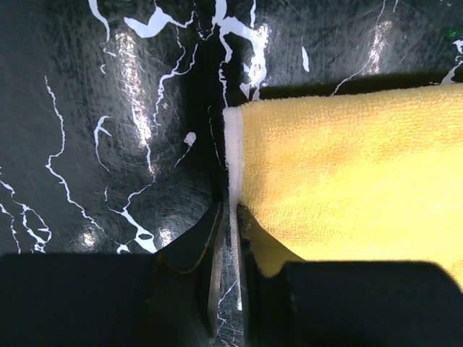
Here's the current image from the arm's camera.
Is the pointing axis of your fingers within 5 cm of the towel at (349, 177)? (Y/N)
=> N
